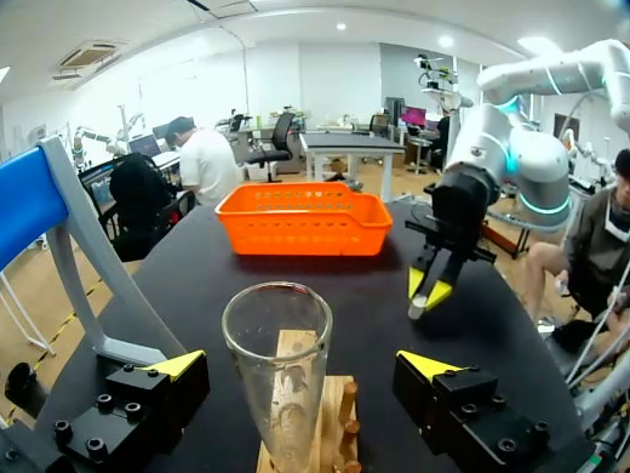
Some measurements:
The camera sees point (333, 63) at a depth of 422.9 cm.
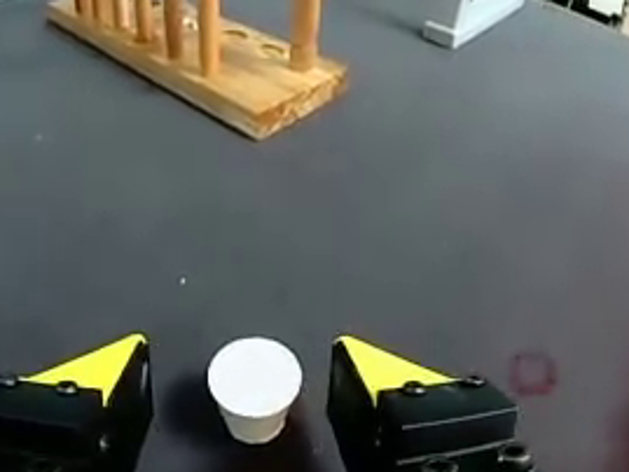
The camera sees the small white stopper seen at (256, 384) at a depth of 10.9 cm.
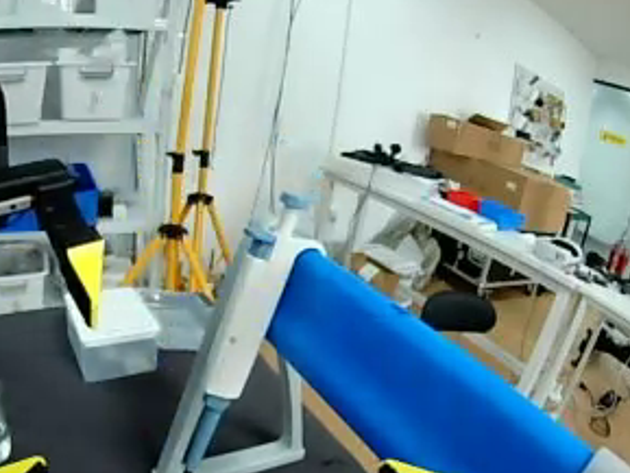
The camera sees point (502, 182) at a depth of 298.4 cm.
